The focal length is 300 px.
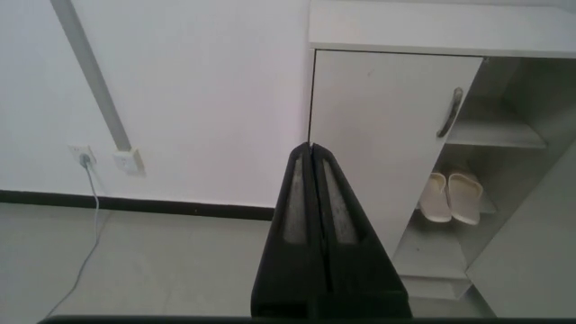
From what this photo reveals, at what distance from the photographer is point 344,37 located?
41.3 cm

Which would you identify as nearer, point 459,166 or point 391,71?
point 391,71

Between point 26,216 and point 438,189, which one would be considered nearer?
point 438,189

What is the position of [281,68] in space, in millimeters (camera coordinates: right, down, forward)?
(-15, -241, 722)

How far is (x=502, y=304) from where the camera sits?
0.695m

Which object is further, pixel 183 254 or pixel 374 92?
pixel 183 254

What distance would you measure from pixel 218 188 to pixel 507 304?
34.22 inches

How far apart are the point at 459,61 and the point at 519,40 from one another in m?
0.099

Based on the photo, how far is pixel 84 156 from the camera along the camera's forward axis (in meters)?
0.956

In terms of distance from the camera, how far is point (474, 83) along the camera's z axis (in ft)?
2.319

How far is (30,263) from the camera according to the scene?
97.2cm

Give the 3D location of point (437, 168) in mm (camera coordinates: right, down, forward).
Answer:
(413, 6, 802)

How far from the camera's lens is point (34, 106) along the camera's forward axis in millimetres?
846

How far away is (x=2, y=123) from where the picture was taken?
0.895m

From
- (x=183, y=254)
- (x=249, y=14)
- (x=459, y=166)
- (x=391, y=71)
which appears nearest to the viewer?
(x=391, y=71)

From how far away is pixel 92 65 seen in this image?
0.739m

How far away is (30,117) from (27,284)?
0.528 metres

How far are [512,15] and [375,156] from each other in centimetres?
35.3

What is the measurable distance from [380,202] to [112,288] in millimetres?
858

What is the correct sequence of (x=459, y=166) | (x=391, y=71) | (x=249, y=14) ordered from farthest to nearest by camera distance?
1. (x=459, y=166)
2. (x=249, y=14)
3. (x=391, y=71)

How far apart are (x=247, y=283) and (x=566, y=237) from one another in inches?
30.58

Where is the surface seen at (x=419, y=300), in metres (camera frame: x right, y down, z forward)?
(0.413, 0.416, 0.906)

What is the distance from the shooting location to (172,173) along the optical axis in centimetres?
98.7
